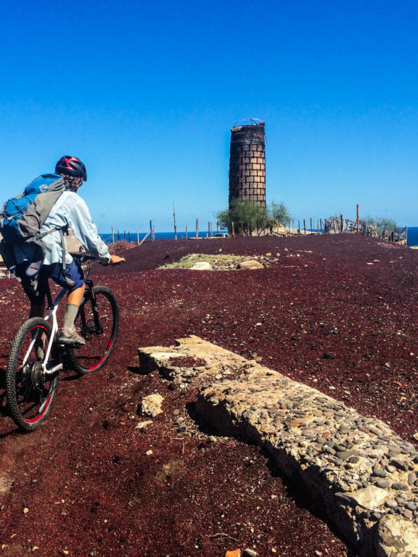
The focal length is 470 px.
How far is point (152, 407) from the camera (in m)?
3.721
